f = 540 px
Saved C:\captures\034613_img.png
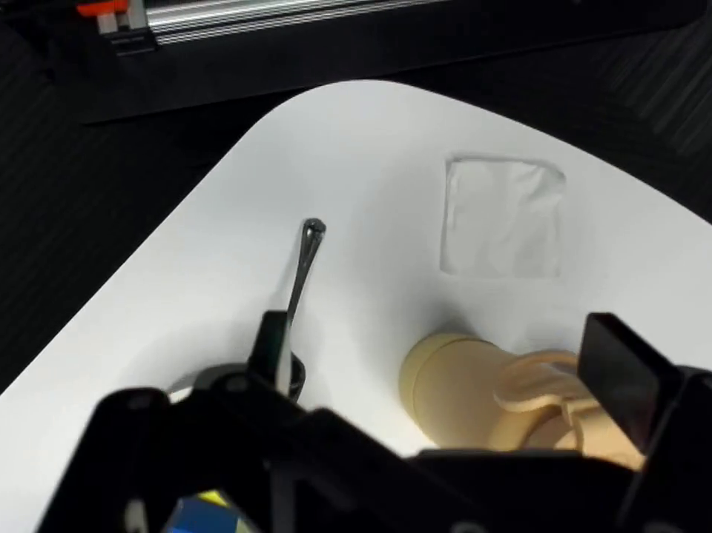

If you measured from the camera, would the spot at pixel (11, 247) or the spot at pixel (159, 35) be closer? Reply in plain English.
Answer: The nearer to the camera, of the spot at pixel (11, 247) and the spot at pixel (159, 35), is the spot at pixel (159, 35).
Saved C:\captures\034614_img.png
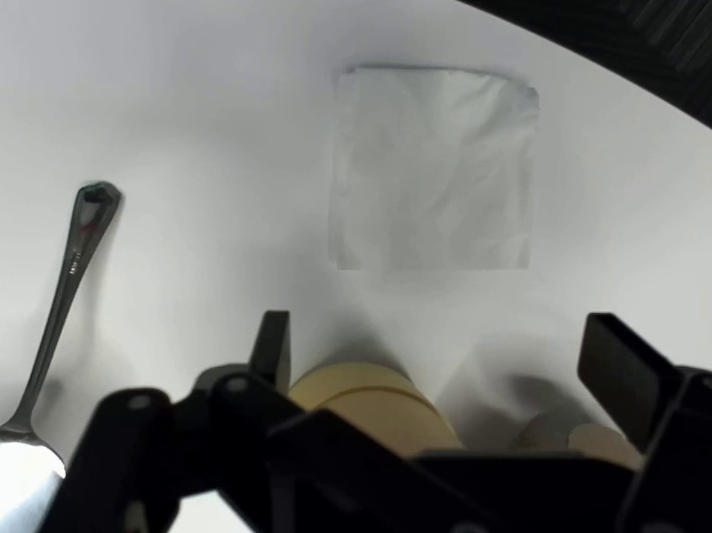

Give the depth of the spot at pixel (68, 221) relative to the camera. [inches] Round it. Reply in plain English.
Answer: As far as I can tell, the spot at pixel (68, 221) is 11 inches from the camera.
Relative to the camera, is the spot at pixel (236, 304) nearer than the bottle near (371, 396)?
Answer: no
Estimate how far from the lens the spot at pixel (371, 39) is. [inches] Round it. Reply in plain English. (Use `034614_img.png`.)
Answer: The depth of the spot at pixel (371, 39) is 11 inches.
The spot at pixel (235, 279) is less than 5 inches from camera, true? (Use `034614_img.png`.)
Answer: no
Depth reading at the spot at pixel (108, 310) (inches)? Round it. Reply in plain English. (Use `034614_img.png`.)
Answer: The spot at pixel (108, 310) lies at roughly 11 inches from the camera.
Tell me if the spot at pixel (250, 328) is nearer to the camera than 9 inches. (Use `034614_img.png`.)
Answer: no
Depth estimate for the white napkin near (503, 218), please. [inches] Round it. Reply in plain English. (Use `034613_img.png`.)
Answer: Relative to the camera, the white napkin near (503, 218) sits at a depth of 20 inches.
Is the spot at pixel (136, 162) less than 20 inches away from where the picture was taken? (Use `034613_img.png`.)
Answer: no
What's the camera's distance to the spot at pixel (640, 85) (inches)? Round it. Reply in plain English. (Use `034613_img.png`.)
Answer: Along the camera's viewing axis, the spot at pixel (640, 85) is 54 inches out.
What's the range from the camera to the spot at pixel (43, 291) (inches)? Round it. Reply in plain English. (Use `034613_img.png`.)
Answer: As far as I can tell, the spot at pixel (43, 291) is 46 inches from the camera.
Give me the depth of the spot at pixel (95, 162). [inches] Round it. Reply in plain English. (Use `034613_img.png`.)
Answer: The spot at pixel (95, 162) lies at roughly 46 inches from the camera.
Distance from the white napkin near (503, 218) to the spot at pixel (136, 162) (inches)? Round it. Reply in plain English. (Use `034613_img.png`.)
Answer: Measured in 3D, the distance from the spot at pixel (136, 162) to the white napkin near (503, 218) is 37 inches.
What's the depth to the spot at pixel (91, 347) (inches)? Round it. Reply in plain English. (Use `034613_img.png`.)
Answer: From where the picture was taken, the spot at pixel (91, 347) is about 18 inches away.
